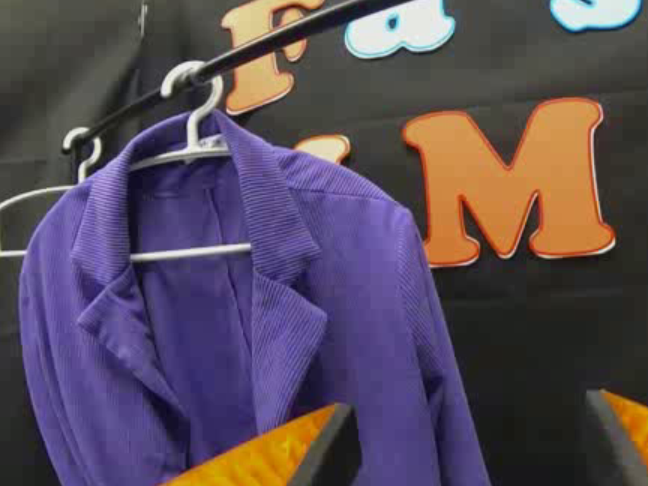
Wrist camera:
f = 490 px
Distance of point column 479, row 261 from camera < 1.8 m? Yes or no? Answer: yes
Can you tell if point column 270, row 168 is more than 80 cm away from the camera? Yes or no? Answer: no
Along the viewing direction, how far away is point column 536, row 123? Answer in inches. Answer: Somewhere near 30.2 in.
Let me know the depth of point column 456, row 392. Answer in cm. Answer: Roughly 44.7 cm from the viewpoint.
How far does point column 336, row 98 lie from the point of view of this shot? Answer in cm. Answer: I'd say 95.8 cm.
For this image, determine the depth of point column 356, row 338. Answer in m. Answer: 0.434 m, roughly.
